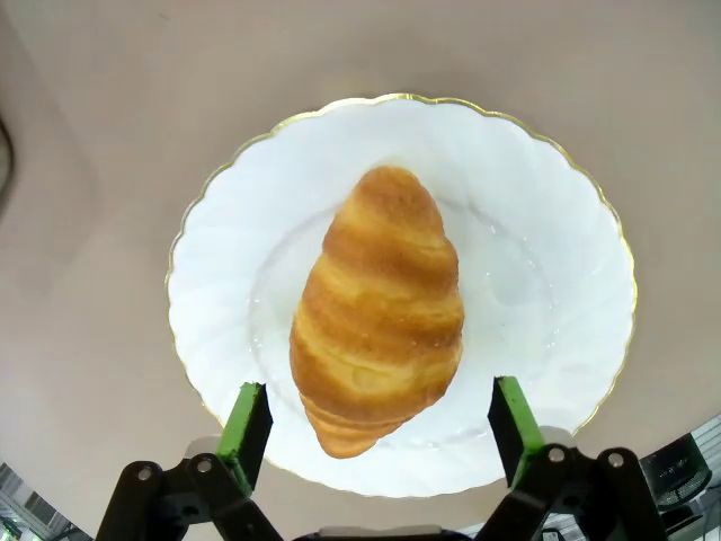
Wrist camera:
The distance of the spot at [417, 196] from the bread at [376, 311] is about 1.6 inches.
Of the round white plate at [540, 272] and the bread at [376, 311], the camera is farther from the round white plate.
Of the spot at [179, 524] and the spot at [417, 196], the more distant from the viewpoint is the spot at [417, 196].
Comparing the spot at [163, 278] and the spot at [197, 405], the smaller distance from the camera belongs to the spot at [163, 278].
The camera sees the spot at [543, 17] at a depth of 4.7 inches.
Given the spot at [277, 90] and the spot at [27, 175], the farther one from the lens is the spot at [27, 175].
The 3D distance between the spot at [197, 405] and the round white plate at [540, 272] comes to 8.2 inches.
